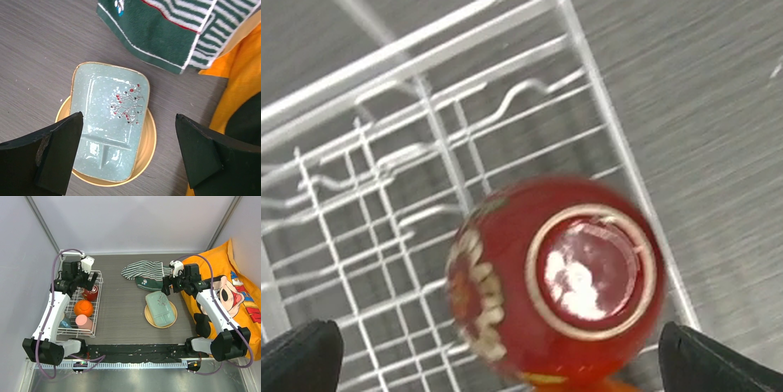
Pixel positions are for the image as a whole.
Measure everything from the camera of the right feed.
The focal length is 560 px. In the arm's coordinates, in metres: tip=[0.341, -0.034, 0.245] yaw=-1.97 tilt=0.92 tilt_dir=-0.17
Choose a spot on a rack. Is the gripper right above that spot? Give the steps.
Rack: pixel (369, 245)
Going straight down, the gripper lands at: (561, 307)
Error right in the picture: about -0.153 m
Error up in the picture: about 0.032 m
Picture right, in the arm's axes = (cos(yaw), sin(yaw)) = (cos(-1.97), sin(-1.97)) = (-0.389, -0.921)
Picture up, in the arm's axes = (-sin(yaw), cos(yaw)) = (0.921, -0.389)
Move = error right * picture right + error up * picture up = -0.153 * (-0.389, -0.921) + 0.032 * (0.921, -0.389) = (0.089, 0.128) m
Target = tip + move = (0.341, -0.034) + (0.089, 0.128) = (0.430, 0.094) m
Length of the move = sqrt(0.089^2 + 0.128^2) = 0.156 m
Lined up (within 0.02 m)? 0.156 >= 0.02, so no
